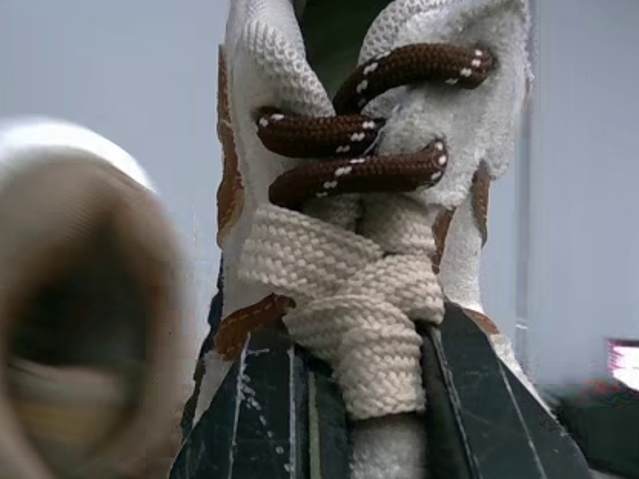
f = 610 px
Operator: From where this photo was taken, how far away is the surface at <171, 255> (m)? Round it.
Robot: 0.20 metres.
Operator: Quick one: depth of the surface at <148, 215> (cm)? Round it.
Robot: 19 centimetres.
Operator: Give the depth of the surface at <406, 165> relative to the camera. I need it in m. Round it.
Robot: 0.08 metres.
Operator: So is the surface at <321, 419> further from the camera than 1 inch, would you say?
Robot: Yep.
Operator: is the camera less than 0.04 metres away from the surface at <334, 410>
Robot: Nope.
